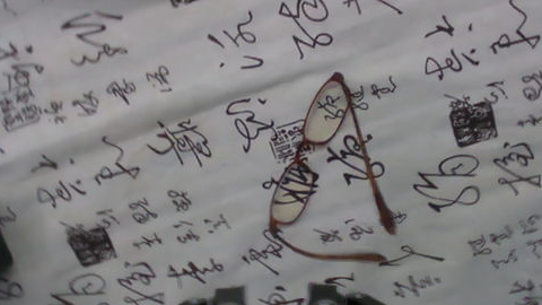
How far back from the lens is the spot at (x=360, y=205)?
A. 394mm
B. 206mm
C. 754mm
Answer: A.
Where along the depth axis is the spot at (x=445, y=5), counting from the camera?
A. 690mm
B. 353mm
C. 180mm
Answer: B.
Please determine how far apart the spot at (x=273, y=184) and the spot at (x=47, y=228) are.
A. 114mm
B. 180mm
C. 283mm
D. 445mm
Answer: B.
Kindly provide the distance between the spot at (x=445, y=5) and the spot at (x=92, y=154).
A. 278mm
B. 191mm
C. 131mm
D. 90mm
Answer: A.
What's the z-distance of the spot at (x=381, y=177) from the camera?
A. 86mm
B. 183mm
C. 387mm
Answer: C.
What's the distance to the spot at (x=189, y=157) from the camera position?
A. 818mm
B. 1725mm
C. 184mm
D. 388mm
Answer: D.
